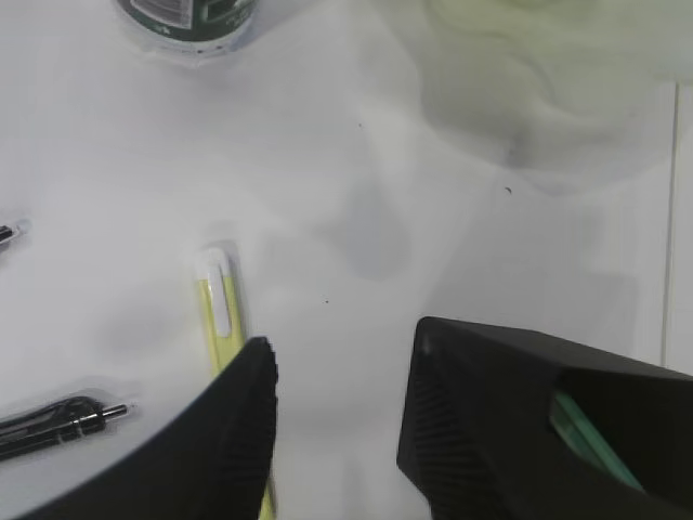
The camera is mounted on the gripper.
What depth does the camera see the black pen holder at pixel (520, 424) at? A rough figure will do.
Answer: About 8 cm
